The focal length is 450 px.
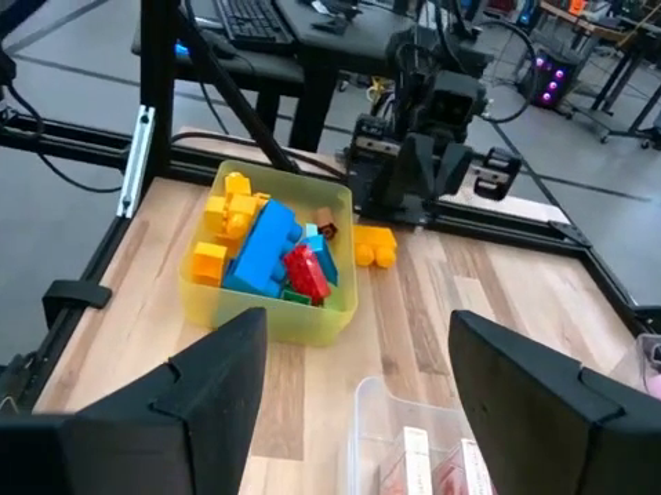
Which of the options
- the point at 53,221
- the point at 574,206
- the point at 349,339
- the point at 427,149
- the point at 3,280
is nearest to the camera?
the point at 427,149

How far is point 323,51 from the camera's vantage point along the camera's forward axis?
3.169 feet

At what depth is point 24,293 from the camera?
142.2 centimetres

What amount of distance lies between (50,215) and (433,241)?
1.61m

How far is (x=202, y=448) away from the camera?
0.210 feet

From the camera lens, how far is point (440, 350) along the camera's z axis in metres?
0.54

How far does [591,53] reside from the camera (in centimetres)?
475.0

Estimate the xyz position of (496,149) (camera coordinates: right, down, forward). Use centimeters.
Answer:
(17.9, -10.6, 49.3)

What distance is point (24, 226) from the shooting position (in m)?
1.64

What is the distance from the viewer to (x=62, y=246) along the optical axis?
162.0 cm

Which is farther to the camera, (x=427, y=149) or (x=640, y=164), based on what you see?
(x=640, y=164)

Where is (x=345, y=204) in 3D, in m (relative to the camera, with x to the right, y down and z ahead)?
(0.021, -0.060, 0.636)

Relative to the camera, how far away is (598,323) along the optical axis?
0.67 metres

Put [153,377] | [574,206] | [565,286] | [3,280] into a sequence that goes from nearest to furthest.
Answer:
[153,377] < [565,286] < [3,280] < [574,206]

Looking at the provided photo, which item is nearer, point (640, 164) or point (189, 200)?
point (189, 200)

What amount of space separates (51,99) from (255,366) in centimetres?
293.5

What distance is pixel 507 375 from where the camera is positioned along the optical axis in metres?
0.08

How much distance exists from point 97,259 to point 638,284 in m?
2.98

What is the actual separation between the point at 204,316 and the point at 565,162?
4117mm

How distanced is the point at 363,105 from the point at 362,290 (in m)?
2.98

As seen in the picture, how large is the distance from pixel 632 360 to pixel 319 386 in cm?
33.7

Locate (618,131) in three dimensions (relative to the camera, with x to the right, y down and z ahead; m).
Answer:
(2.961, -1.191, 4.690)
